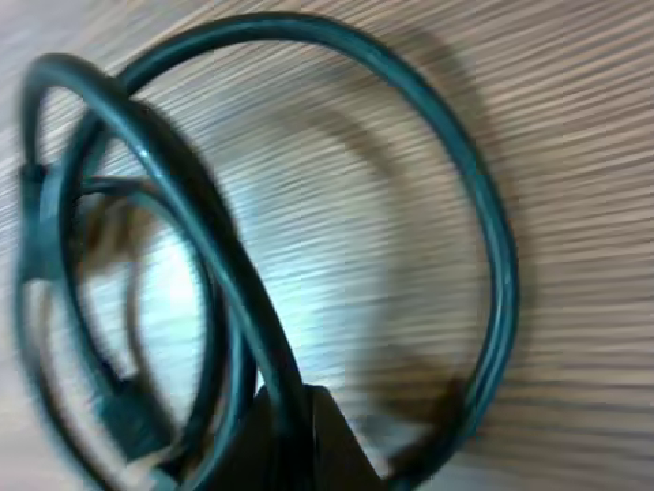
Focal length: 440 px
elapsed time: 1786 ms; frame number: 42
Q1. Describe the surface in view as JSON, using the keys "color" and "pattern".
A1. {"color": "greyish brown", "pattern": "wood-like streaks"}

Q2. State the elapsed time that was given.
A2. The elapsed time is 1786 ms.

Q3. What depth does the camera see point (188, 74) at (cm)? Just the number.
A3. 13.2

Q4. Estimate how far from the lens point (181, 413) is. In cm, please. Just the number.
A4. 12.7

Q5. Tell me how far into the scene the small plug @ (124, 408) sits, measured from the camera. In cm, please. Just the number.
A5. 12.5

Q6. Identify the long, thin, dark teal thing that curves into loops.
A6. It is a coiled cable.

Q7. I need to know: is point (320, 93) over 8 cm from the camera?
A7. Yes.

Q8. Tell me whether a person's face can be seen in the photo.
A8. No, it can't.

